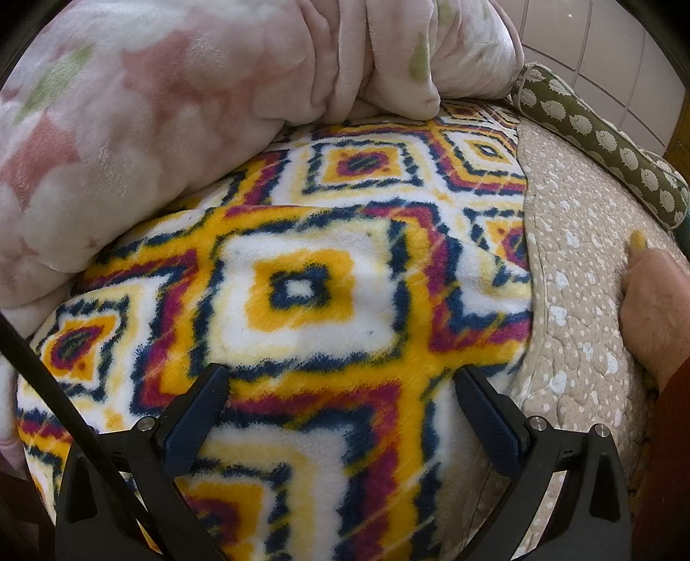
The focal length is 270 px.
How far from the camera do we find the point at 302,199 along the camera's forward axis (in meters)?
0.152

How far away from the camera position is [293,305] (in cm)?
11.5

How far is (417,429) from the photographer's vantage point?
0.090 meters

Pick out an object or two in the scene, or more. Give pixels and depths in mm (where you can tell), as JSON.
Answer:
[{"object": "fleece cloth", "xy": [302, 294], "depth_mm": 118}, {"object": "olive patterned bolster", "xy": [604, 143]}, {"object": "beige quilted spread", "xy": [578, 276]}]

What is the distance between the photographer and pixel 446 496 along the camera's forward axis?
7.3cm

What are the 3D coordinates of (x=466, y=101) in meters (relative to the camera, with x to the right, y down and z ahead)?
(0.204, -0.309, 0.322)

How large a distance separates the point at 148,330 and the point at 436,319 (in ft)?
0.456

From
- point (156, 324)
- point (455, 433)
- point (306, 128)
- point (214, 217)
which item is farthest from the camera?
point (306, 128)

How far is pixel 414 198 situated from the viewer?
0.507 feet

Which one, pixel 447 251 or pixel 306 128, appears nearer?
pixel 447 251

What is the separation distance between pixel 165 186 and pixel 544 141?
1.461 feet

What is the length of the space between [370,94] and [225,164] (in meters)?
0.143

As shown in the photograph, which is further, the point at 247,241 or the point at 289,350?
the point at 247,241

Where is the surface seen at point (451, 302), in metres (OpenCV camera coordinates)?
(0.050, 0.006, 0.116)

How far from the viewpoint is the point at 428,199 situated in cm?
15.5

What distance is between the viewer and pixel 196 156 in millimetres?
131

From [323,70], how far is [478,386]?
22.0cm

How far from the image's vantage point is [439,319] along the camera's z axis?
0.368ft
